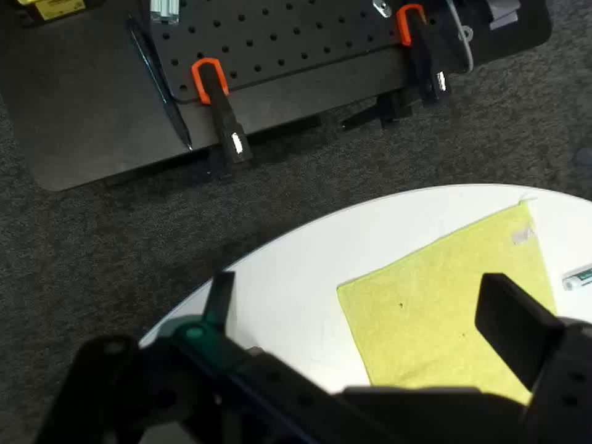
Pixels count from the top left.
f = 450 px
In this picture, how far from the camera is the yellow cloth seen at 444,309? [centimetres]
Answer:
64.3 cm.
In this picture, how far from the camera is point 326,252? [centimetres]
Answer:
59.1 cm.
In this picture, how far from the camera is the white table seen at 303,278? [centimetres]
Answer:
58.5 cm.
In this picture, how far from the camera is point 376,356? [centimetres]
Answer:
61.9 cm.
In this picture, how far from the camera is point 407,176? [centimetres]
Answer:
145.5 cm.
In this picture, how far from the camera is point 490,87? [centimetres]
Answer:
151.3 cm.
